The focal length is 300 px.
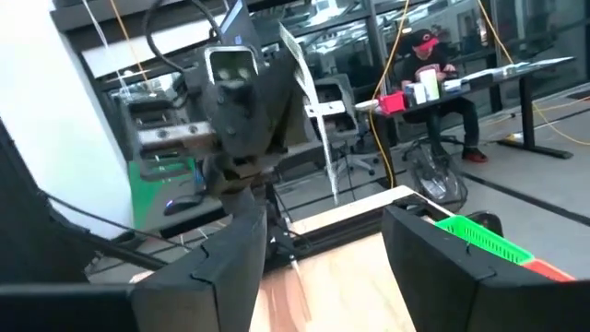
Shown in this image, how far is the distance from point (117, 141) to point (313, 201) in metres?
2.33

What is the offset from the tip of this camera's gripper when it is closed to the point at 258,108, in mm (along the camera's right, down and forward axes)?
(-38, -56, 88)

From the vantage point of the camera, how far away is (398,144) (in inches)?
132.44

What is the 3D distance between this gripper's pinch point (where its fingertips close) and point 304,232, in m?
0.61

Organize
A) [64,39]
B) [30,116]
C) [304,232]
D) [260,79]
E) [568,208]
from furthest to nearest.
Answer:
[64,39] → [30,116] → [568,208] → [304,232] → [260,79]

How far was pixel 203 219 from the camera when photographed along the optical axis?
2.961 ft

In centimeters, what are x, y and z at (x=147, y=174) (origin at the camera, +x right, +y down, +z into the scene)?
(-10.2, 0.6, 19.7)

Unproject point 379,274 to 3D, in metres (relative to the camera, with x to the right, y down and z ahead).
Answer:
(0.139, 0.192, 0.526)

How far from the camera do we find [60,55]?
3051 mm

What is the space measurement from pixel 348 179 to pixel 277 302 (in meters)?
2.95

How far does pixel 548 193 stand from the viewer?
205.8 centimetres

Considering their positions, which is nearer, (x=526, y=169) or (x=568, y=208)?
(x=568, y=208)

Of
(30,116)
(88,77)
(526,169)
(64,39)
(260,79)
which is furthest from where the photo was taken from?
(88,77)

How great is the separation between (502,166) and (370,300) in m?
2.75

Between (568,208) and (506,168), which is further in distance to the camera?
(506,168)

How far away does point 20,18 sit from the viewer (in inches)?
111.21

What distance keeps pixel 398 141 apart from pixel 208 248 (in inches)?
137.36

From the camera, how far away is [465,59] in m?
3.79

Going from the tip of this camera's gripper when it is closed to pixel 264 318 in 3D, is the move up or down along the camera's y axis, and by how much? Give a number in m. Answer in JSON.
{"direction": "down", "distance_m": 0.239}

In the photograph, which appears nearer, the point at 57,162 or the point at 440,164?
the point at 440,164

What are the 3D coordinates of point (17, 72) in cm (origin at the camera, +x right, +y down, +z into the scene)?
(-260.6, -85.9, 272.7)

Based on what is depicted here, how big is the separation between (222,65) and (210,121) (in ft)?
0.23

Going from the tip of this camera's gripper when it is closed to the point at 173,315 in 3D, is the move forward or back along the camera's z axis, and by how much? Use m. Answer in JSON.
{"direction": "back", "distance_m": 0.067}

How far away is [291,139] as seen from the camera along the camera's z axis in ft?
0.71

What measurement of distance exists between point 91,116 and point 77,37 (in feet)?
2.96

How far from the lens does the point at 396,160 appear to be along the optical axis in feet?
10.10

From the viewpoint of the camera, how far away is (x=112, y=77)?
3357 mm
